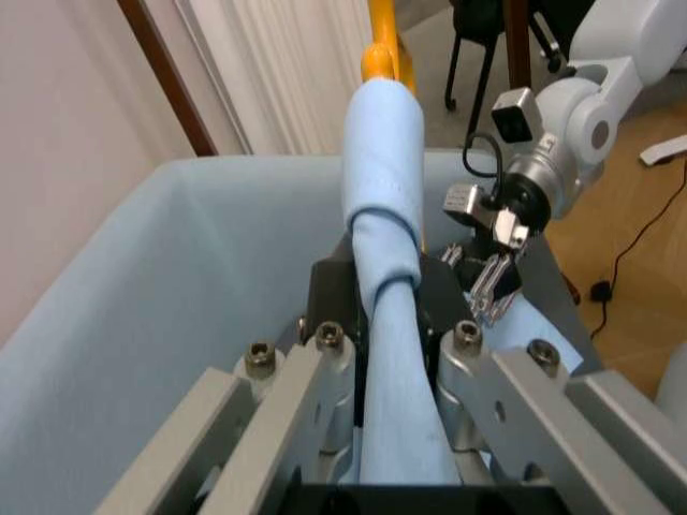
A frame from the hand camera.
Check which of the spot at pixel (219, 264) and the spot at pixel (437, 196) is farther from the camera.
the spot at pixel (219, 264)
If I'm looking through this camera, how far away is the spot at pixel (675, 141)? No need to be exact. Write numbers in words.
forty-eight inches
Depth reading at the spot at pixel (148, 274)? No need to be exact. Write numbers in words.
twenty-four inches
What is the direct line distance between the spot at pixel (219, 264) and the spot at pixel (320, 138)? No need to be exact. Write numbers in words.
twenty-five inches
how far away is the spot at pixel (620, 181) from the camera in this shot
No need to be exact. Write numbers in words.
forty-eight inches
